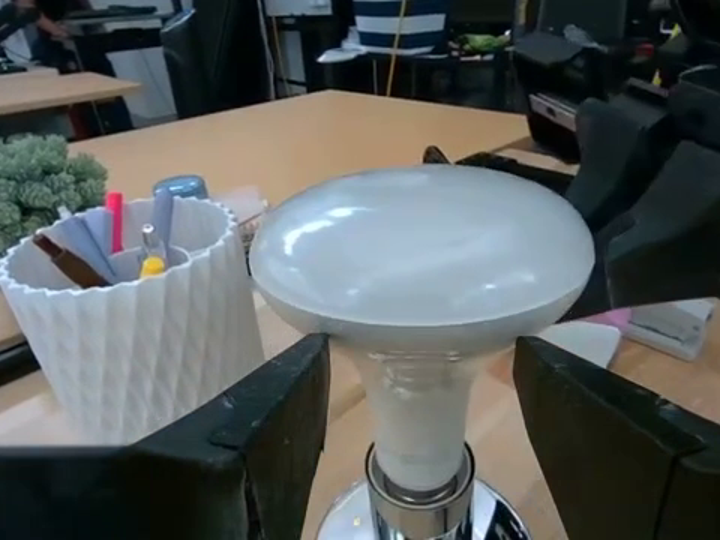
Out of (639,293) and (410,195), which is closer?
(410,195)

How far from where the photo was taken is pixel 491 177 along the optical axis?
134 millimetres

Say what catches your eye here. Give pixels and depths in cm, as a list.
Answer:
- shiny silvery fitting (410, 515): 16.0 cm

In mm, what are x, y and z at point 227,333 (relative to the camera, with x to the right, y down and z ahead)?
(-71, 34, 260)

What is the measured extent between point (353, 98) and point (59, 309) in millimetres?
1140

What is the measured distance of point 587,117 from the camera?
0.165 meters

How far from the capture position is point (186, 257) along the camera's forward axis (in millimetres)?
285

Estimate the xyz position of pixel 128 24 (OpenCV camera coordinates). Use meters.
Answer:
(-1.330, -1.407, 2.803)

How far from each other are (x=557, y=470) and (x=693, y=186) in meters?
0.097

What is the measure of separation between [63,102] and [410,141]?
1637 millimetres

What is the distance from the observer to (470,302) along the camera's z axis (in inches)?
3.92

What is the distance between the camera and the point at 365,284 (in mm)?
101

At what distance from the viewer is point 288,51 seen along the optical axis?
12.297 feet

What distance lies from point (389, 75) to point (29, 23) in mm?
1941

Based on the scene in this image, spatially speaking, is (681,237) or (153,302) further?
(153,302)

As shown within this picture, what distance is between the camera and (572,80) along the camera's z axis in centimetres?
19.4

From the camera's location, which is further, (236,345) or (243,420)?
(236,345)

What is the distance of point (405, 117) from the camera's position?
3.365 feet
